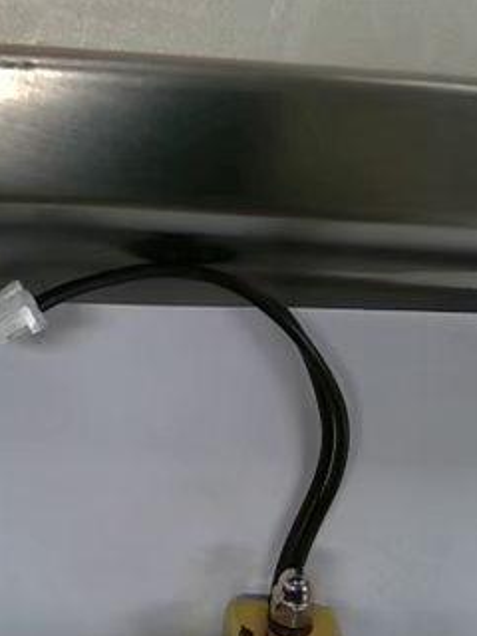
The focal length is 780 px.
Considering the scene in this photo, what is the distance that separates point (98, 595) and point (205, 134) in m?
0.07

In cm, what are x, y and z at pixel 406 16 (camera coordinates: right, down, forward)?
(1.9, -3.5, 9.5)

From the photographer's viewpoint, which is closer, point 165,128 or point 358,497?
point 165,128

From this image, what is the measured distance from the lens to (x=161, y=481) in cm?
10.4

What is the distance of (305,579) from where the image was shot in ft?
0.34

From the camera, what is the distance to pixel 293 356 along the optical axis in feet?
0.33

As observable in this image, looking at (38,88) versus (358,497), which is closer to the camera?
(38,88)

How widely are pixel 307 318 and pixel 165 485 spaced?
29 mm

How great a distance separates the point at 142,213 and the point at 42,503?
0.167 feet

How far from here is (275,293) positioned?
98mm

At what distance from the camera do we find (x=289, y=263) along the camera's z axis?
0.10m

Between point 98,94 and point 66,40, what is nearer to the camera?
point 98,94

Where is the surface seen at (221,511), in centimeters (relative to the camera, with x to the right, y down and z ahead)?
(-0.2, 2.7, 10.6)

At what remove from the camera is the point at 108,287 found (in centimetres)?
9.5

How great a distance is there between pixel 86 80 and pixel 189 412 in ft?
0.16

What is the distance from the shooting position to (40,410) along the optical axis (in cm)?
9.9

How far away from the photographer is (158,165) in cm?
6.6

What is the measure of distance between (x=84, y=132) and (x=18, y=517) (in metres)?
0.06

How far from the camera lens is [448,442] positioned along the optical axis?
10.7 centimetres

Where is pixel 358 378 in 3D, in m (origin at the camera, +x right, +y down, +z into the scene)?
(0.016, 0.008, 0.103)

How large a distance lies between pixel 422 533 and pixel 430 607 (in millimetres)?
13
